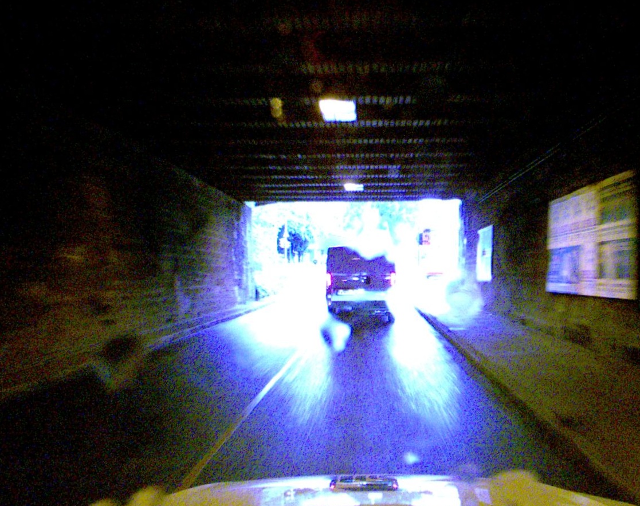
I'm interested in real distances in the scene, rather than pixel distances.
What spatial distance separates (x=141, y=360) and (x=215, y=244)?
8.74 m

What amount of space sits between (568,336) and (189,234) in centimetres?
1049

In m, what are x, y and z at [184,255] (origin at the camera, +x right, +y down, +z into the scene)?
(-3.61, 0.07, 15.36)

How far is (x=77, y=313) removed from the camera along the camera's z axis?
32.0ft

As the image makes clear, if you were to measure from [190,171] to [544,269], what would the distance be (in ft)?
36.4

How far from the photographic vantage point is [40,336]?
871 centimetres

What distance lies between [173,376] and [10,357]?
2.20 m

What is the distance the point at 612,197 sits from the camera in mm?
8019

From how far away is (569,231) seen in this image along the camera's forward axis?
32.0ft

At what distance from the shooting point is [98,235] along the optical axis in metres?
10.7

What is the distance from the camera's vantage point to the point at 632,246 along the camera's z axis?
24.0 feet

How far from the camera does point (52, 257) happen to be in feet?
29.9

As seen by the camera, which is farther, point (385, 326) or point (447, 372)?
point (385, 326)

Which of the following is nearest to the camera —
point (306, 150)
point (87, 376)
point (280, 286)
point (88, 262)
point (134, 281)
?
point (87, 376)

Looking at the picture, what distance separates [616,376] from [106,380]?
6.82 meters

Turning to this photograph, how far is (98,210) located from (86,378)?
3.54 meters

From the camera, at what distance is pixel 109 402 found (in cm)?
675

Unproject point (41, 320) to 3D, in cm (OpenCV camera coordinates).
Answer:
(-420, 102, 879)

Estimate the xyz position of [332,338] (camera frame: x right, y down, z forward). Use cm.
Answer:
(32, 186, 1233)

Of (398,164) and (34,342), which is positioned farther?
(398,164)

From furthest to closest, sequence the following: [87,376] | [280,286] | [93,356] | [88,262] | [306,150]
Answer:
[280,286]
[306,150]
[88,262]
[93,356]
[87,376]

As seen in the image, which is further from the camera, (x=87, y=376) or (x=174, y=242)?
(x=174, y=242)

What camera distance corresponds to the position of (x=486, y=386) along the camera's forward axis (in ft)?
22.9
